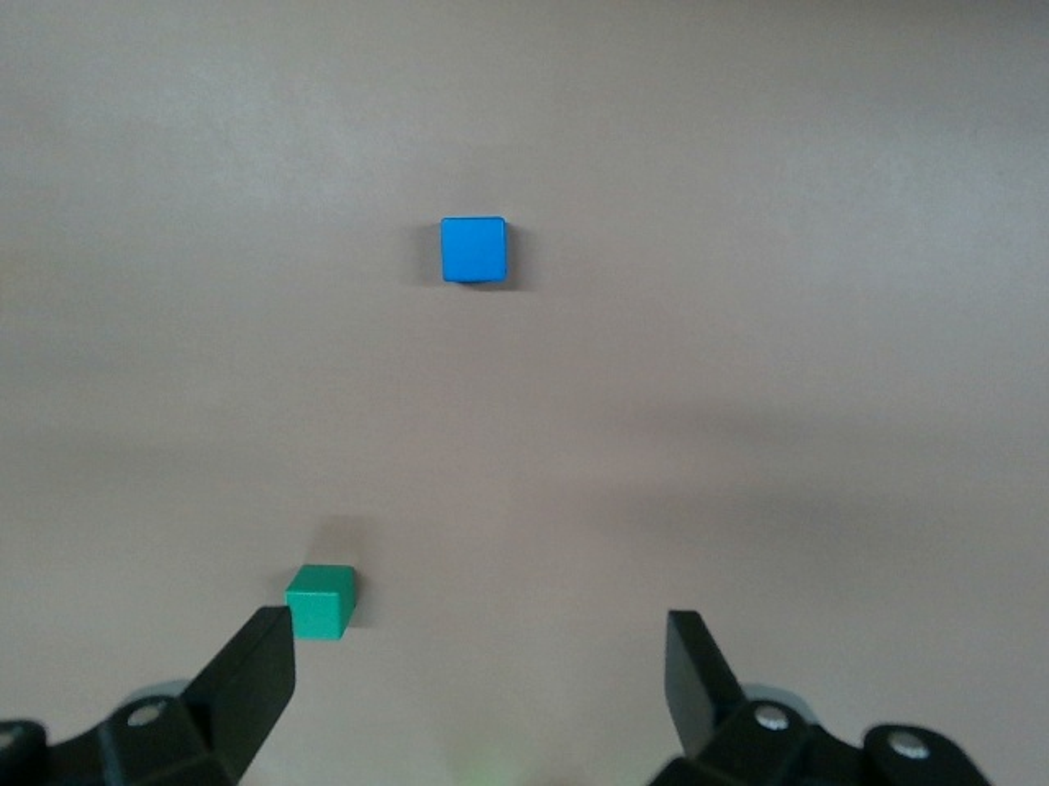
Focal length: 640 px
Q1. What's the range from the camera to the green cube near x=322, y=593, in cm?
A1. The green cube near x=322, y=593 sits about 56.7 cm away.

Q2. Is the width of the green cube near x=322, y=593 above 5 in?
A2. No.

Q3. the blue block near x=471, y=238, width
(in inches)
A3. Close to 2.0 in.

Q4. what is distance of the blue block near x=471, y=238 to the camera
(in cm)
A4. About 49.7 cm from the camera.

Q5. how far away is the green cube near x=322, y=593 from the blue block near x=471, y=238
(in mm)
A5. That's roughly 339 mm.

